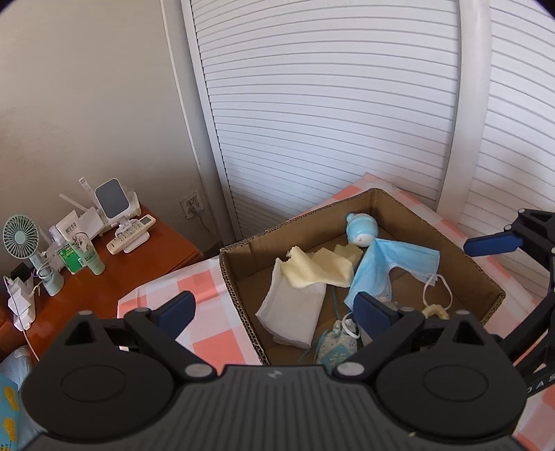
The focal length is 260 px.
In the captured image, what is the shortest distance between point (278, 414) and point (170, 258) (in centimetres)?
50.8

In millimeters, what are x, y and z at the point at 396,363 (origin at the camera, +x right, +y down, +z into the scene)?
(34, 36, 59)

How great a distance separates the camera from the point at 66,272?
49.6cm

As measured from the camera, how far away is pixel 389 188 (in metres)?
0.486

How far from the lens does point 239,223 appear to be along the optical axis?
1.103 m

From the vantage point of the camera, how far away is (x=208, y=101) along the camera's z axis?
29.86 inches

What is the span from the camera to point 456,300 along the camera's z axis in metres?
0.265

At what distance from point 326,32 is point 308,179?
15.37 inches

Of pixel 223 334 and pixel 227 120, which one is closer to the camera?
pixel 223 334

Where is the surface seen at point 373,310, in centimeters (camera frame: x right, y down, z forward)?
(4.7, 3.7, 11.3)

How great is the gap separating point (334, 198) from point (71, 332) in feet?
1.680

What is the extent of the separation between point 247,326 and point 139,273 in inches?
13.93

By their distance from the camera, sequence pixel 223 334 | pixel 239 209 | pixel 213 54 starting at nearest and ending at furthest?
pixel 223 334 < pixel 213 54 < pixel 239 209

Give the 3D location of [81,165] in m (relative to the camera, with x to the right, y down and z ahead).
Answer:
(-0.574, -0.200, 0.590)

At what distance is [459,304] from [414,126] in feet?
1.075

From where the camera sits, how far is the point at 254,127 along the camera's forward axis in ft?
2.311

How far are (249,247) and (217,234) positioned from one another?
83.5 cm

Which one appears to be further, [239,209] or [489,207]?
[239,209]

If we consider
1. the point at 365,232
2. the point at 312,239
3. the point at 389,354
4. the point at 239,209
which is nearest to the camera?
the point at 389,354

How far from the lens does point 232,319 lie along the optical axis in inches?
12.57

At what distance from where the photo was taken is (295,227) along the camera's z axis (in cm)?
34.3

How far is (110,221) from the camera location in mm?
505

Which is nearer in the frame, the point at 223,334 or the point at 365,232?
the point at 223,334
